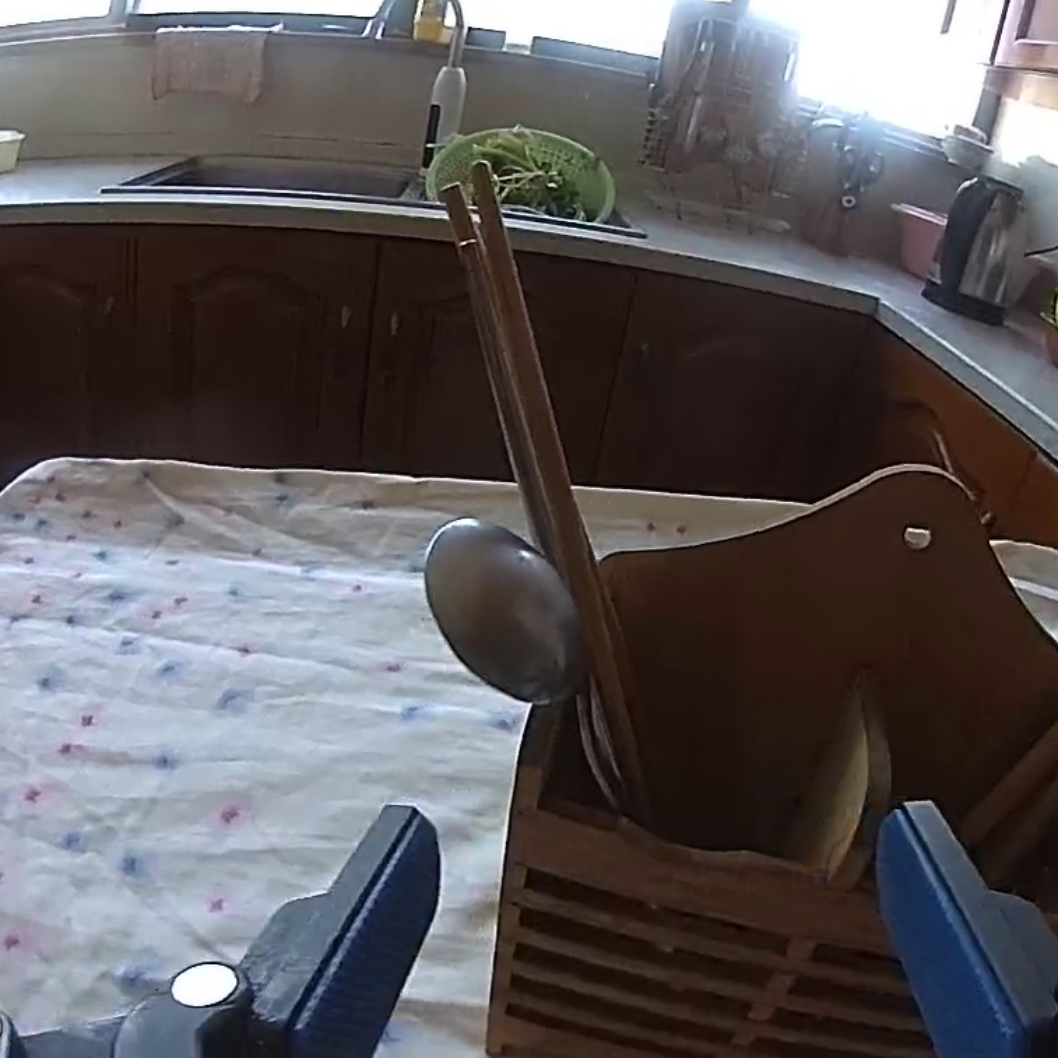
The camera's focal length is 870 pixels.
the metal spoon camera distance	14.7 centimeters
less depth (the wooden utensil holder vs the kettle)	the wooden utensil holder
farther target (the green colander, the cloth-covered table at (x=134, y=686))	the green colander
